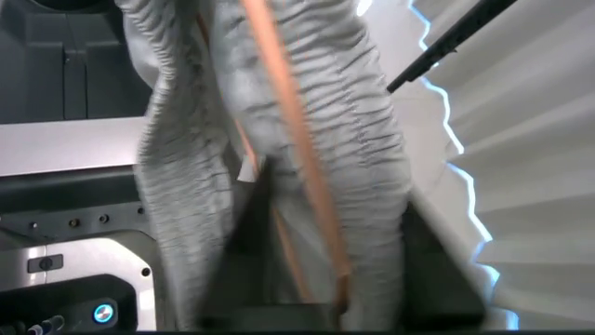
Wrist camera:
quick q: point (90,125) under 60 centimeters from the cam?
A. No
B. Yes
B
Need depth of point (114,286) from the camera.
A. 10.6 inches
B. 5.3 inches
A
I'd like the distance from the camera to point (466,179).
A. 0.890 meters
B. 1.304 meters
B
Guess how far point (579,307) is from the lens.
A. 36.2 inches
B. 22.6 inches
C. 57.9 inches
A
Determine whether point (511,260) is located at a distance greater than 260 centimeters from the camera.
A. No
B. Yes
A
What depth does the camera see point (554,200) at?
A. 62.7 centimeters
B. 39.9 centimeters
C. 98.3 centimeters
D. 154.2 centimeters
C
